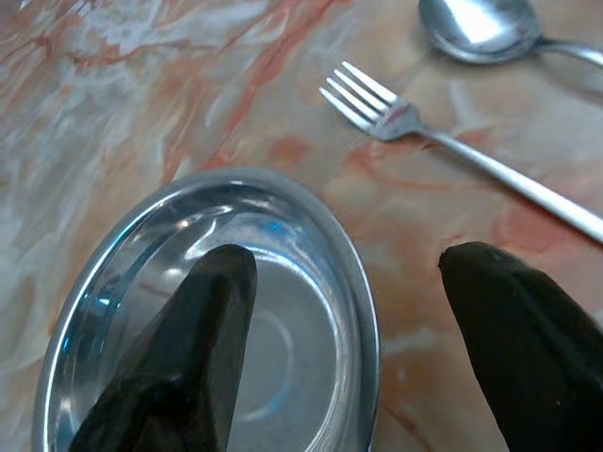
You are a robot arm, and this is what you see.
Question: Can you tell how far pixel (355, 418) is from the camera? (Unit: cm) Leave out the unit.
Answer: 10.4

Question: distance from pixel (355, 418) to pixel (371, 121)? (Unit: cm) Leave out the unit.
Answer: 12.5

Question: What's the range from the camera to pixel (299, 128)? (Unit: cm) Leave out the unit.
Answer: 19.6

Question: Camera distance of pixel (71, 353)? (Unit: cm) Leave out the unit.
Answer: 15.8

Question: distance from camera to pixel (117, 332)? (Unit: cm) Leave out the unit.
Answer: 16.7

